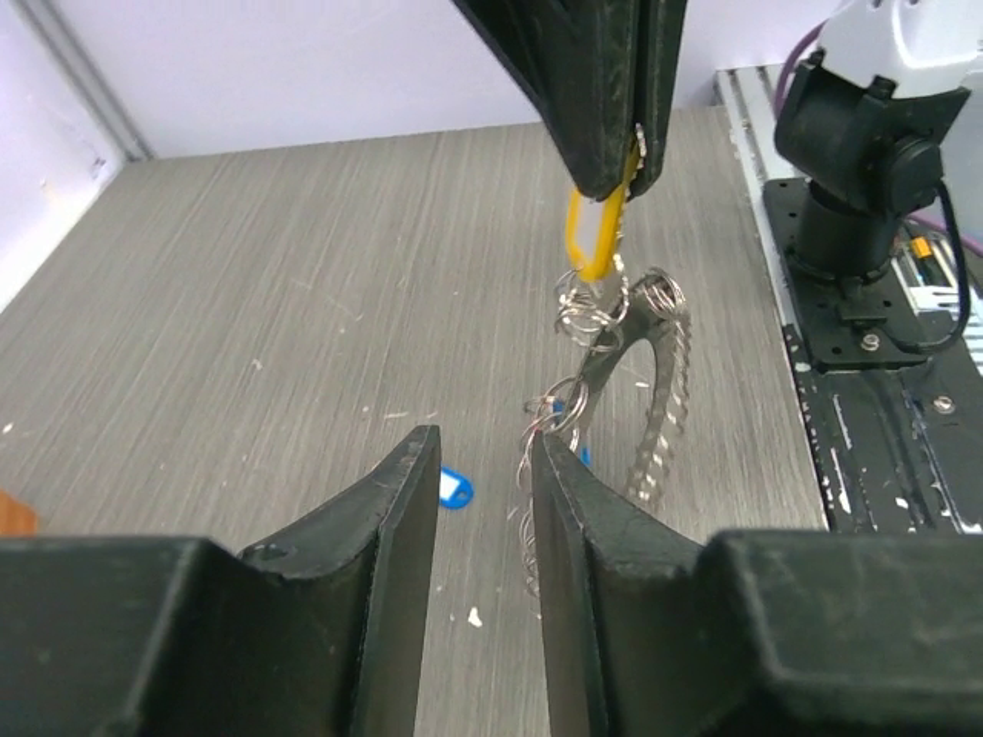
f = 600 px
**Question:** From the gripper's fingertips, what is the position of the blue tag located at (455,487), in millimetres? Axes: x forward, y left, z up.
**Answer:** (229, 21, -56)

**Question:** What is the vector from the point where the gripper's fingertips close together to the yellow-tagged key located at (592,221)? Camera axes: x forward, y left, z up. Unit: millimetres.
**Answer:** (11, -29, 57)

